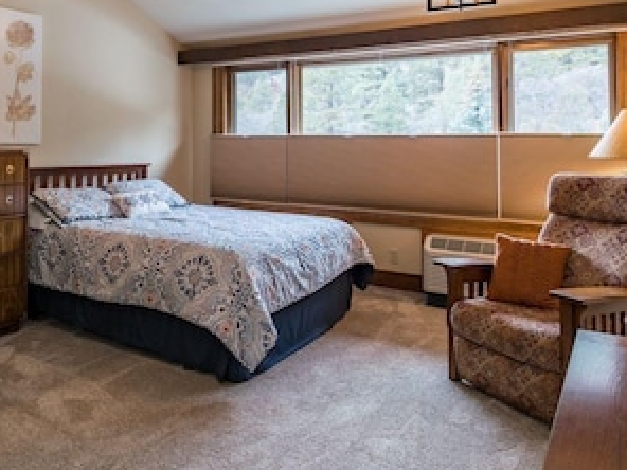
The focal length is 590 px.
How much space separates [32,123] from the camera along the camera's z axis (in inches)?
164

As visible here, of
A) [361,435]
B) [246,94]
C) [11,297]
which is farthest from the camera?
[246,94]

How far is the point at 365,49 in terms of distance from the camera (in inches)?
206

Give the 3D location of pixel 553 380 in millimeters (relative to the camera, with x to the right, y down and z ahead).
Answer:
(991, 616, 2948)

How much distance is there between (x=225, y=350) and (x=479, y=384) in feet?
4.17

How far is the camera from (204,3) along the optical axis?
16.9 feet

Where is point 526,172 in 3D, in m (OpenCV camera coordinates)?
(1.54, -0.50, 4.95)

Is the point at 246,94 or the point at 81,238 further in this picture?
the point at 246,94

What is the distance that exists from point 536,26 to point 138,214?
128 inches

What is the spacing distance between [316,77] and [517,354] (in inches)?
138

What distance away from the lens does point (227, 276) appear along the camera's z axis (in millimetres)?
3126

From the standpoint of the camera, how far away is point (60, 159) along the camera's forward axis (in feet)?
14.9

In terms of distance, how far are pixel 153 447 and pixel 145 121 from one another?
377 cm

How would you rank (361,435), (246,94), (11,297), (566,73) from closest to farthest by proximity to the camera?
(361,435)
(11,297)
(566,73)
(246,94)

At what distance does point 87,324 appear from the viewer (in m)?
3.65

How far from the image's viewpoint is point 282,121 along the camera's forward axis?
5896 mm

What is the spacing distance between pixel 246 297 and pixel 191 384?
1.79 ft

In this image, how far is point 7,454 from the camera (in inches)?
88.0

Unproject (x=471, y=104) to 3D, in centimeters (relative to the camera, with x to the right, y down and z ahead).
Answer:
(122, -109, 518)

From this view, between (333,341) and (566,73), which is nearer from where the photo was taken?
(333,341)

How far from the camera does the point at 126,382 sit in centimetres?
303

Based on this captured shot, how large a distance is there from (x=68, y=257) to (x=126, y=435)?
1545mm

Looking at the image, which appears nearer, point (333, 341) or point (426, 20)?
point (333, 341)
